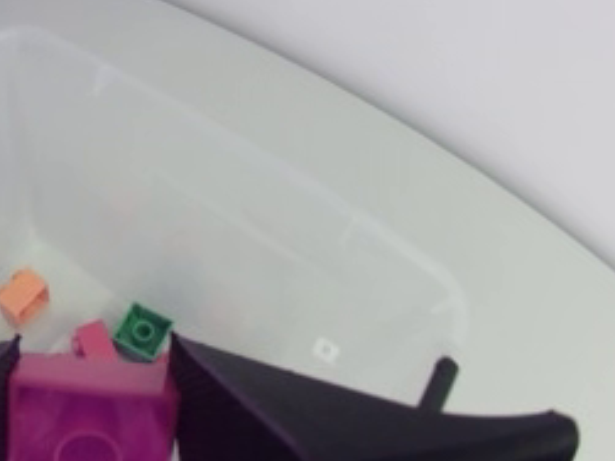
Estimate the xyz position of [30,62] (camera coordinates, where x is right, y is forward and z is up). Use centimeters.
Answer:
(-14.4, 26.2, 9.2)

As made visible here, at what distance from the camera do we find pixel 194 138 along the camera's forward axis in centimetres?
25.9

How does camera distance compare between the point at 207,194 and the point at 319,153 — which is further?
the point at 319,153

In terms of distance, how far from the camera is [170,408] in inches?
3.57

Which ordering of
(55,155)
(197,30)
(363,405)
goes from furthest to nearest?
1. (197,30)
2. (55,155)
3. (363,405)

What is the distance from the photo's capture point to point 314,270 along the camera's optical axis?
0.279m

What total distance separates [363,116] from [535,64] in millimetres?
186

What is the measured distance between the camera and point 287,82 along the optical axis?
554 mm

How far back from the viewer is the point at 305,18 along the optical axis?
1.777 ft

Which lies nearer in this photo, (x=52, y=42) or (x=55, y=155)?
(x=52, y=42)

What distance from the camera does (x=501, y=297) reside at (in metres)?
0.498

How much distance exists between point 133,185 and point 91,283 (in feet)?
0.395

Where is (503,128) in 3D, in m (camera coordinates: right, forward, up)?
(0.207, 0.541, 0.096)

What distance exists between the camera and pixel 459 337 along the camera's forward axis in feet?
0.782

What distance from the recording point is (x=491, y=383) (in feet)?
1.472

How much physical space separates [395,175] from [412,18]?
0.483 feet

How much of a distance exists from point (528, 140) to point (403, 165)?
0.140 m

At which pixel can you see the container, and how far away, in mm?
[319, 197], 254 mm
